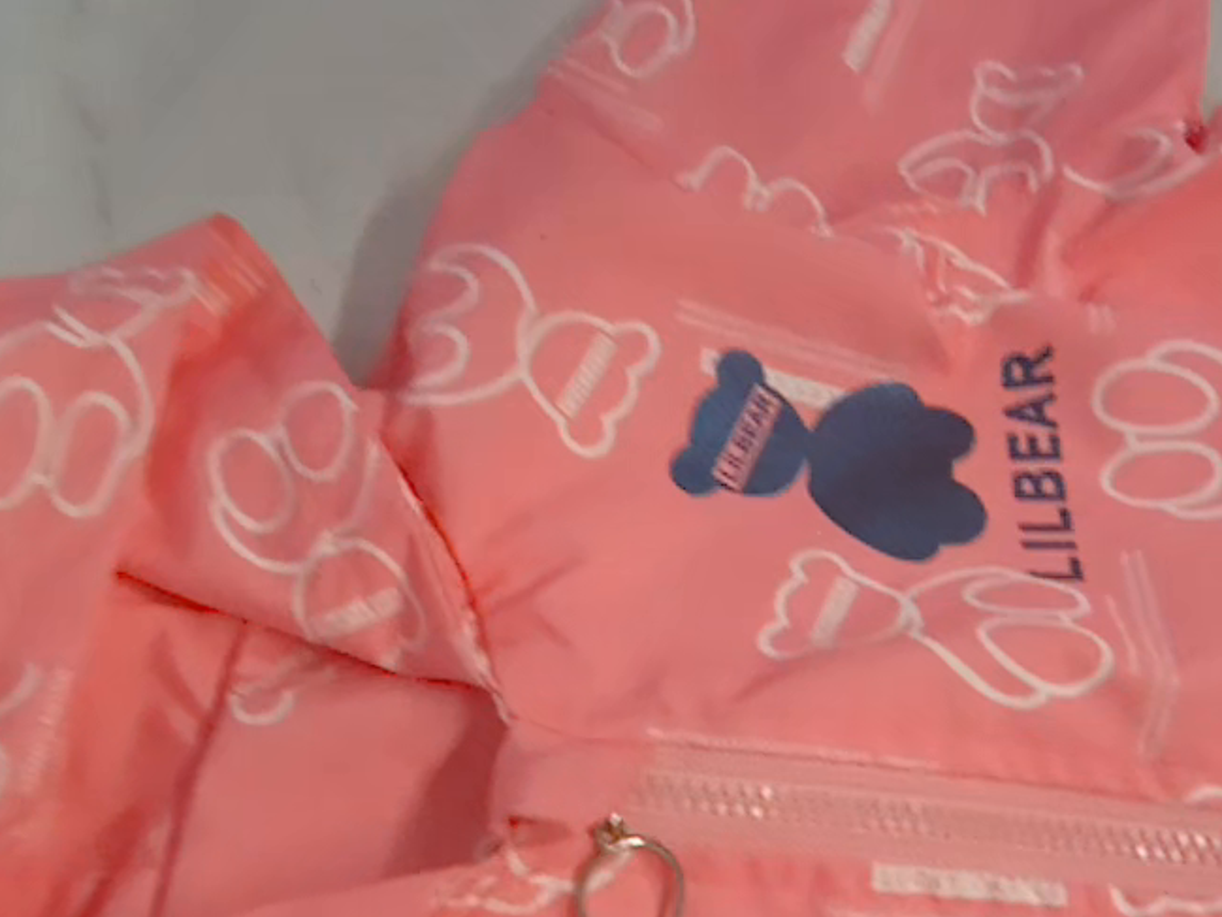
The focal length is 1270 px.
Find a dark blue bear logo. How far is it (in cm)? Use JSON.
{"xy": [880, 454], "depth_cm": 28.6}
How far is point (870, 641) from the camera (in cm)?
26.6
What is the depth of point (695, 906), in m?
0.244
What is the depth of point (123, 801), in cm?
24.9
